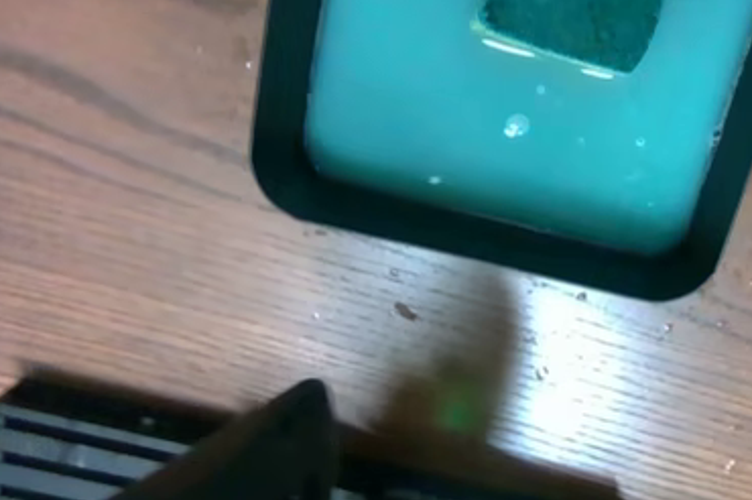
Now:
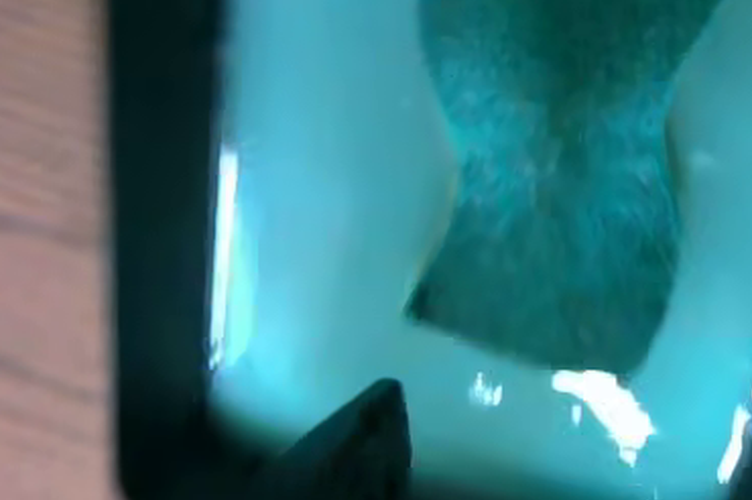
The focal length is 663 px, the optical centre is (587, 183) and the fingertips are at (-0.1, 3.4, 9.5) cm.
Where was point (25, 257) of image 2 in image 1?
[164, 18]
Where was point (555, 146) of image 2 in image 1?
out of view
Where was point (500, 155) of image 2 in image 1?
out of view
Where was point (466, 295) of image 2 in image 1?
[521, 4]
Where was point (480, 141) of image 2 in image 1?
out of view
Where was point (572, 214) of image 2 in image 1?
out of view
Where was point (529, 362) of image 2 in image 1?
[563, 56]
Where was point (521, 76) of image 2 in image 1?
out of view
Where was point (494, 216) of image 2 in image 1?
out of view
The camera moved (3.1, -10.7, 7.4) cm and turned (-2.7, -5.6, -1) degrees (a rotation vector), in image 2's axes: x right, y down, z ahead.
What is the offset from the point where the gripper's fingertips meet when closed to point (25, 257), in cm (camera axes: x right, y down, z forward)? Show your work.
Same point in image 1: (164, 18)
Lens distortion: small
Corrected for the turn = (164, 18) rotated by (2.7, 5.6, 1) degrees = (248, -12)
Parallax in y = -12 - 257 = -269 px
Pixels from centre = -12 - 183 = -195 px
Depth = (focal length × move down - pixels from centre × move ahead) / parallax = (663 × (-10.7) - (-195) × 7.4) / (-269) = (-7094.1 - (-1443)) / (-269) = -5651.1 / (-269) = 21.0 cm
Right of the camera ≈ -18.1 cm
Down from the camera ≈ 2.4 cm
Offset = (right, down, depth) - fingertips = (-18.1, 2.4, 21.0) - (-0.1, 3.4, 9.5) = (-18.0, -1.0, 11.5) cm
Between the fingers? no
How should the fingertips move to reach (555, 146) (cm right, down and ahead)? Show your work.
Same point in image 1: out of view, so can't triangulate
Depth by eye ≈ 15.7 cm
Right of the camera = (x - centre x) × depth / focal length = (555 - 587) × 15.7 / 663 = -0.8 cm
Down from the camera = (y - centre y) × depth / focal length = (146 - 183) × 15.7 / 663 = -0.9 cm
Offset = (right, down, depth) - fingertips = (-0.8, -0.9, 15.7) - (-0.1, 3.4, 9.5) = (-0.7, -4.3, 6.2) cm
Between the fingers? no
